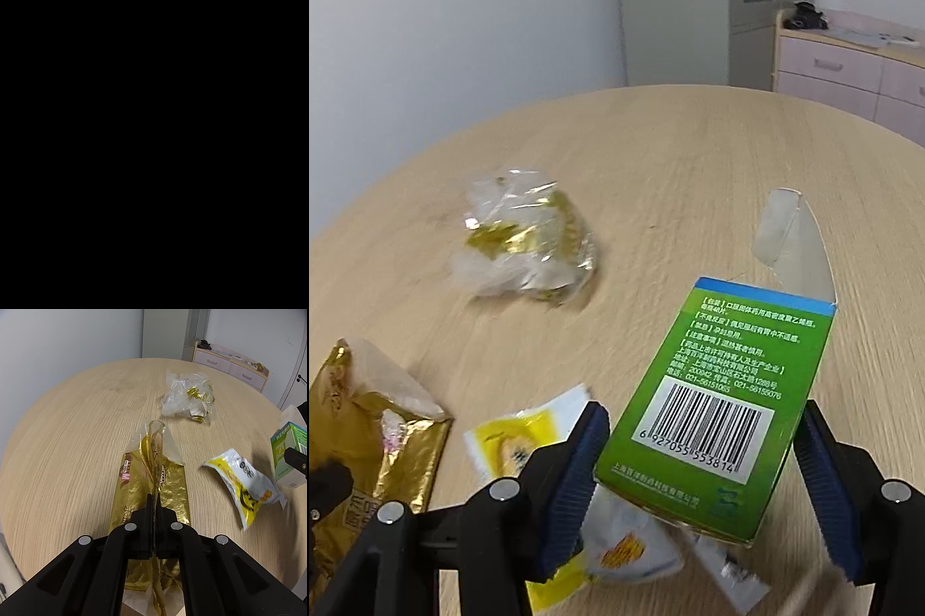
> Estimate the extra distance from the camera to pixel (641, 160) compared with the green carton at (728, 389). Give it in mm. Roughly is fine. Just the number.
297
> Measure pixel (363, 235) to the green carton at (728, 389), straight line. Give it in mm. Roughly is fine. Just the number.
469
> Estimate how far from the lens pixel (472, 17) is. Give it in mm. Roughly is fine. Just the number.
794
> How far from pixel (429, 68) is pixel (641, 160), in mm? Roughly is fine. Just the number.
764
> the depth at pixel (429, 68), in mm? Roughly is fine. Just the number.
793
> Please report the distance between the lens and pixel (618, 80). Give it in mm. Roughly is fine. Just the number.
1282
